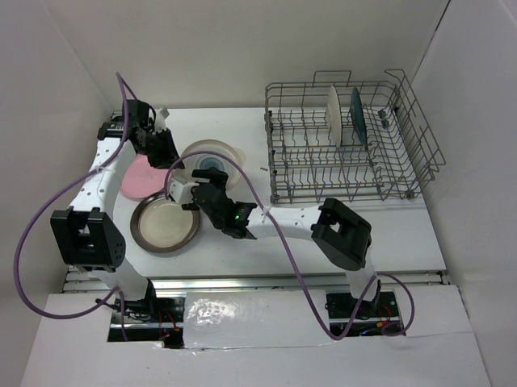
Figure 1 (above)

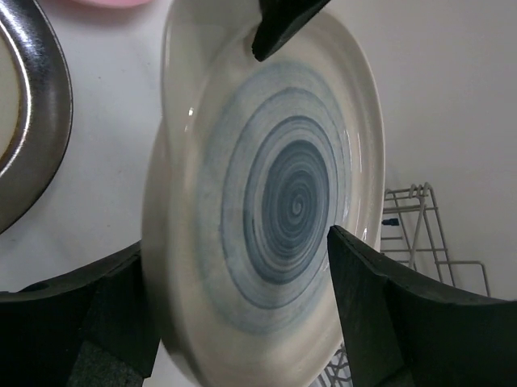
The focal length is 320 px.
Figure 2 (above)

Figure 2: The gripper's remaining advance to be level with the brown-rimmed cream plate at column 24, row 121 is 80 mm.
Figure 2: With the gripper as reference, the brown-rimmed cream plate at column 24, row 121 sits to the left.
